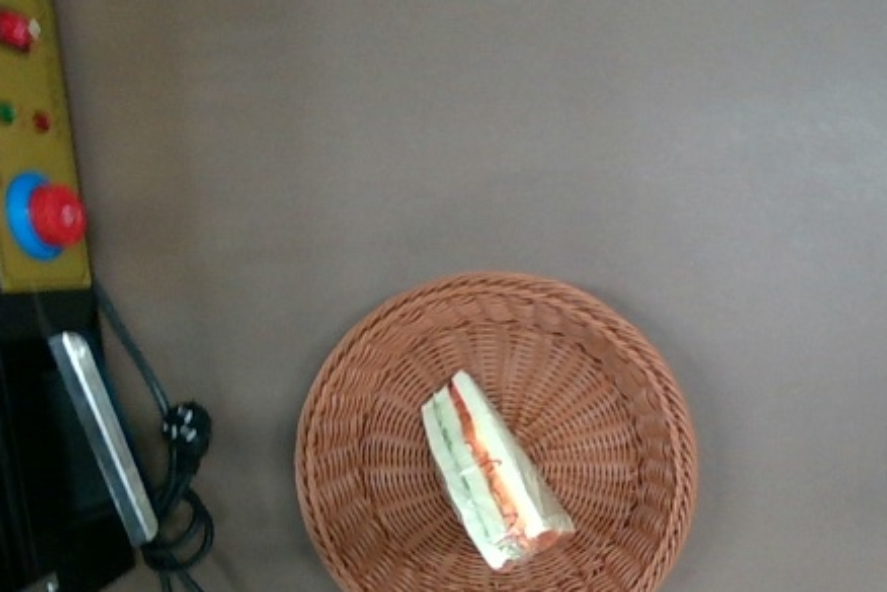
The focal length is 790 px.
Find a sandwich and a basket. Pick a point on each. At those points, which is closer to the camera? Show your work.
Sandwich: pixel (489, 473), depth ≈ 52.2 cm
Basket: pixel (371, 564), depth ≈ 61.0 cm
Depths: 52.2 < 61.0
Closer: sandwich
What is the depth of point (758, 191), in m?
0.58
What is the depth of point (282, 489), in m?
0.64
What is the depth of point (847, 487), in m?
0.62
